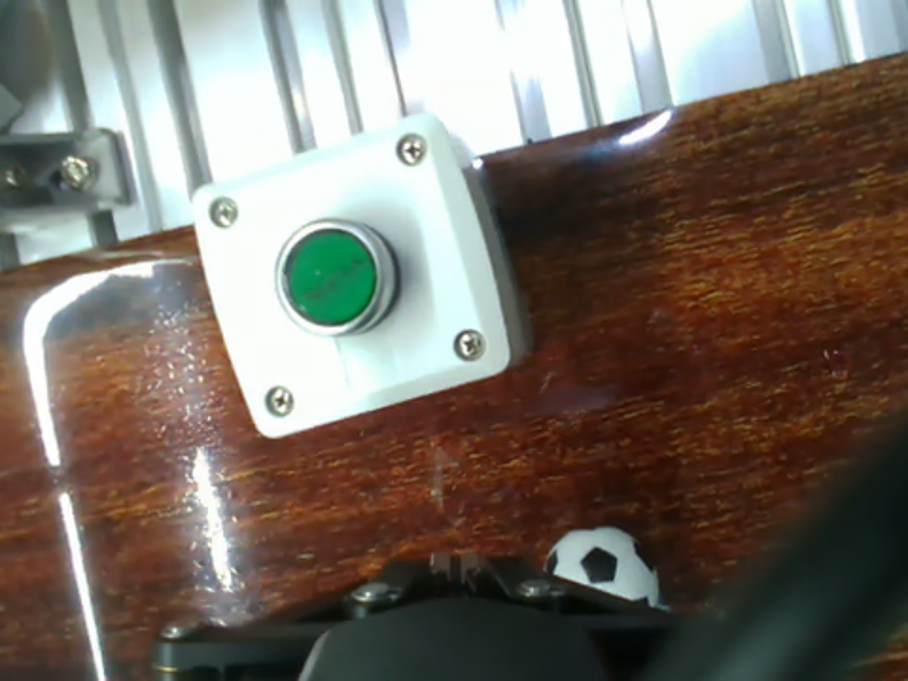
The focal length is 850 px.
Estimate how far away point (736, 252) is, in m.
0.276
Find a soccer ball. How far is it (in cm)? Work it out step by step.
Position in the image: (598, 558)
Edge pixels: (556, 543), (657, 575)
Size in pixels = √((657 - 556)² + (575 - 543)²) = 106 px
Physical size ≈ 3.2 cm
Depth = focal length · physical size / size in pixels = 850 · 3.2 / 106 = 25.7 cm
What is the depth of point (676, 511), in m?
0.282
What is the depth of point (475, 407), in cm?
29.1
